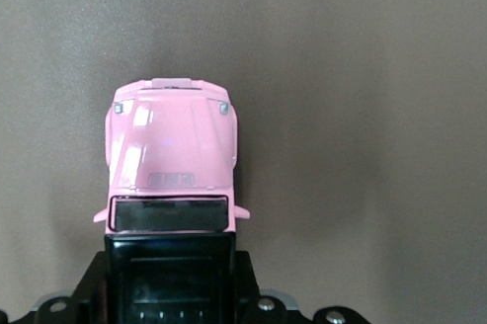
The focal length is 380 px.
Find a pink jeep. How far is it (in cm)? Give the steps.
Position in the image: (169, 126)
Endpoints: (169, 79), (172, 231)
Size in the image = √((172 - 169)² + (231 - 79)²) = 152 px
True size ≈ 5.8 cm
Distance = focal length × true size / size in the image = 380 × 5.8 / 152 = 14.5 cm
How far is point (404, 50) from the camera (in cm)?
16.8
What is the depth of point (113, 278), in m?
0.128
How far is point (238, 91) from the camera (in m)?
0.167
